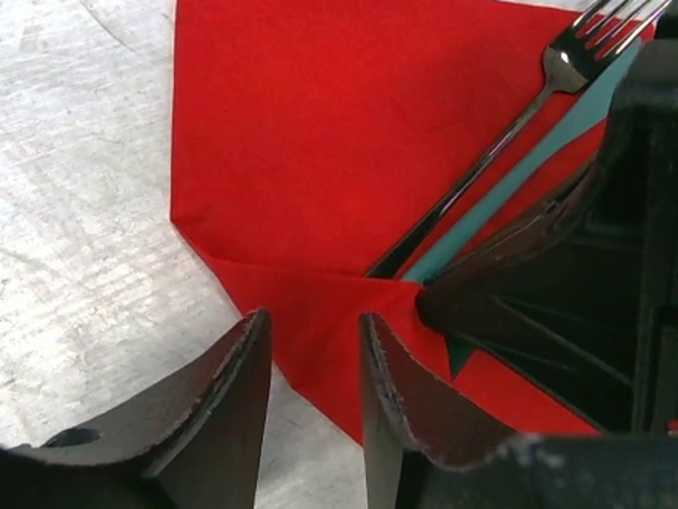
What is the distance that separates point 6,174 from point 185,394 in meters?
0.129

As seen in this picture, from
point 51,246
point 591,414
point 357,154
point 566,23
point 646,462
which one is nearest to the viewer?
point 646,462

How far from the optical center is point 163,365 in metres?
0.189

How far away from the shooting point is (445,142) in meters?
0.226

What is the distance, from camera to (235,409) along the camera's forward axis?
9.7 cm

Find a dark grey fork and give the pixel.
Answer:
(508, 142)

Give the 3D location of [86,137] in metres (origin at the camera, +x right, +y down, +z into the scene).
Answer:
(-0.080, -0.037, 0.191)

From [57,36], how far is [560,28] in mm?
191

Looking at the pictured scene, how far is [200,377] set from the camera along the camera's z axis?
0.325 feet

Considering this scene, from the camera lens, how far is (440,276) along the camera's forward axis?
204 millimetres

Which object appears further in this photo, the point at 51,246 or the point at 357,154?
the point at 357,154

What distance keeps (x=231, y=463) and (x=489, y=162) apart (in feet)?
0.552

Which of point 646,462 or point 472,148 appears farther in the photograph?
point 472,148

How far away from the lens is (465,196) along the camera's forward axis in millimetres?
226

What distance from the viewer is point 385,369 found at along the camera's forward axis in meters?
0.103

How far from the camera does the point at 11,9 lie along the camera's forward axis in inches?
7.44

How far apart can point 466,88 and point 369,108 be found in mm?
41

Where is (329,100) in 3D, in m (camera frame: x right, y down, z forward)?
(-0.003, -0.055, 0.215)
